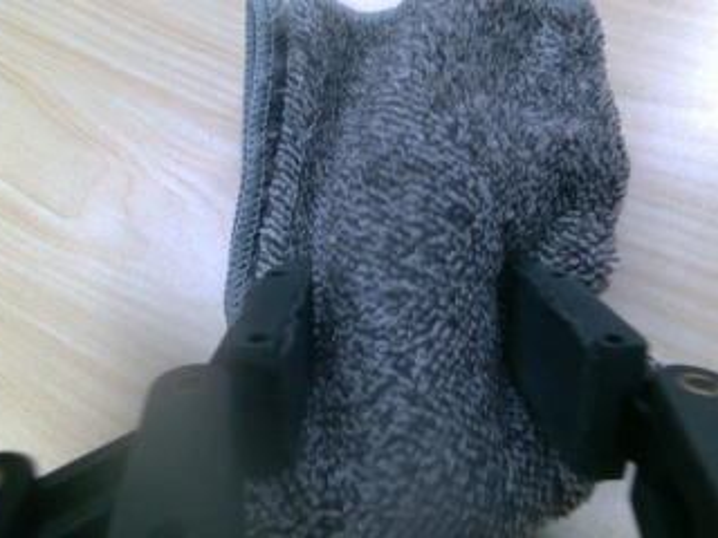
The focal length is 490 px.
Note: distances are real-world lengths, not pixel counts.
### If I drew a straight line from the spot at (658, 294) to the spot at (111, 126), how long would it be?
18.9 cm.

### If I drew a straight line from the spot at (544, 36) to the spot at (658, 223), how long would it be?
6.7 cm.

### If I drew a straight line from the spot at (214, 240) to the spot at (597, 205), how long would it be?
10.8 cm.

